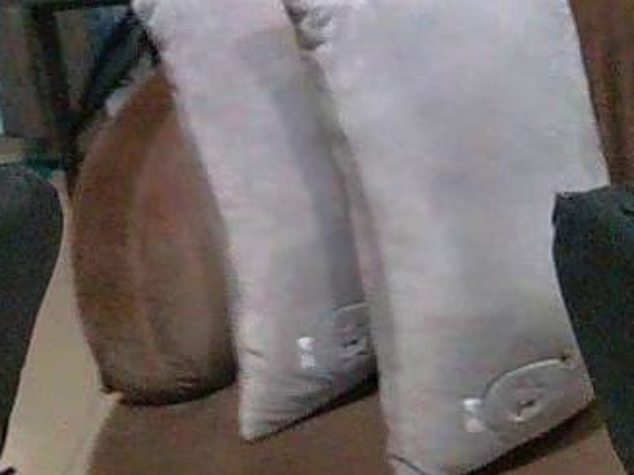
Pick the farther one: the spot at (0, 231) or the spot at (400, 10). Reply in plain English.
=> Ranking the spot at (0, 231) and the spot at (400, 10) by depth, the farther comes out as the spot at (400, 10).
How far does the camera sit from the spot at (274, 349)? Give it in cm. No need to be exact. Reply in plain English.
=> The camera sees the spot at (274, 349) at a depth of 71 centimeters.
Tell me if the spot at (514, 301) is nearer to the camera than 100 centimeters. Write 1 for yes and 0 for no.
=> 1
What is the depth value of the spot at (309, 384)? Give it in cm. No need to be exact. Reply in plain English.
=> Seen from the camera, the spot at (309, 384) lies at a depth of 72 centimeters.
